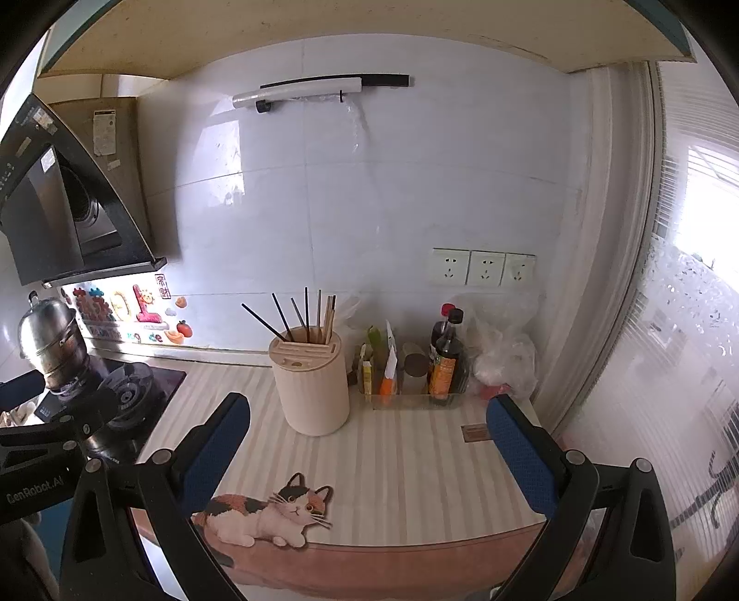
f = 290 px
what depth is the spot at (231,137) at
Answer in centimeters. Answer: 45.9 centimeters, roughly.
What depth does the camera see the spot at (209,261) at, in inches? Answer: The camera is 24.1 inches from the spot at (209,261).
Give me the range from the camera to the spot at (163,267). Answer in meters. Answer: Close to 0.616 meters.
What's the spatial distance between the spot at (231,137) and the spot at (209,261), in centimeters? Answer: Approximately 30.3 centimeters.
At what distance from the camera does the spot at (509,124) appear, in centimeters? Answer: Roughly 43.4 centimeters from the viewpoint.
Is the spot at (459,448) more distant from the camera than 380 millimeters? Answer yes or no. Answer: Yes.
